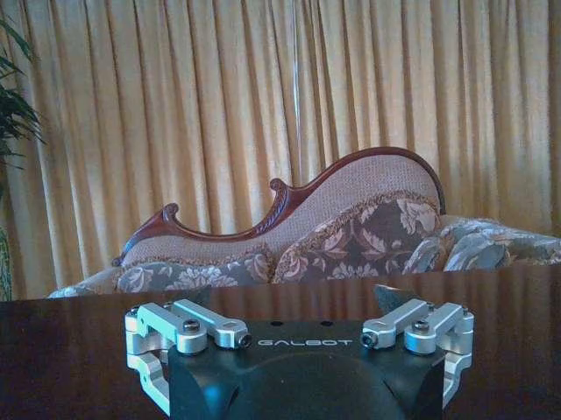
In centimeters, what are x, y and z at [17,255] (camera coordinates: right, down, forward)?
(-179.9, 30.4, 237.0)

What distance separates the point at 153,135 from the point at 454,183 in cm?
200.4

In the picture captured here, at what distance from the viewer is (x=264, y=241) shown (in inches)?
67.19

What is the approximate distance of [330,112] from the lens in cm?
221.4

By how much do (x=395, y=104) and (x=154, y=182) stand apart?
5.457 ft

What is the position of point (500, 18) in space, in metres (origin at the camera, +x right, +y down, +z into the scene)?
(1.383, -1.199, 2.098)

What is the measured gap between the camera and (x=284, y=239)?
5.522 ft

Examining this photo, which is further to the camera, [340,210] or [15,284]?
[15,284]

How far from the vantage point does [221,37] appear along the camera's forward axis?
2.18 meters

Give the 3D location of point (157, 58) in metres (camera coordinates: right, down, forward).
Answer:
(-0.771, -1.005, 2.214)

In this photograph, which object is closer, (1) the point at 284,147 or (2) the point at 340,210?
(2) the point at 340,210

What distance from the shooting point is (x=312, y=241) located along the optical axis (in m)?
1.48

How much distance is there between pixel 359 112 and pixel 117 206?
1.74m

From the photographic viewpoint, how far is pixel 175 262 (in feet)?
5.12

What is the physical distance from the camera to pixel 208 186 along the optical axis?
228.3 centimetres

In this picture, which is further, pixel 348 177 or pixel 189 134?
pixel 189 134

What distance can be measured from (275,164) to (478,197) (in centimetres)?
134.7

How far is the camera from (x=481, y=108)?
215.6cm

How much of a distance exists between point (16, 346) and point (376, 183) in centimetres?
147.9

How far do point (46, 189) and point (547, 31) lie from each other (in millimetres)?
3347

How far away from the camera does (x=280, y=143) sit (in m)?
2.19
